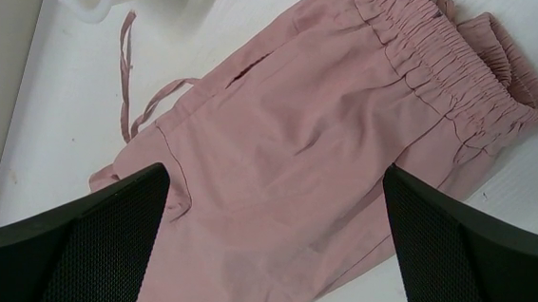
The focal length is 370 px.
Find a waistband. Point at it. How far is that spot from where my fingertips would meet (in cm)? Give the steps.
Where the fingertips would meet: at (274, 171), depth ≈ 14.9 cm
Waistband: at (461, 67), depth ≈ 25.8 cm
Ahead = object depth − fingertip depth = 25.8 − 14.9 = 10.9 cm
Right of the fingertips ≈ 12.6 cm
Down from the fingertips ≈ -6.0 cm
Total distance = √(ahead² + right² + down²) = √(10.9² + 12.6² + (-6.0)²) = 17.7 cm
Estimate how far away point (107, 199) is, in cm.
10.3
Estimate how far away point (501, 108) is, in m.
0.241
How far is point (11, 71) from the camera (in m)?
0.633
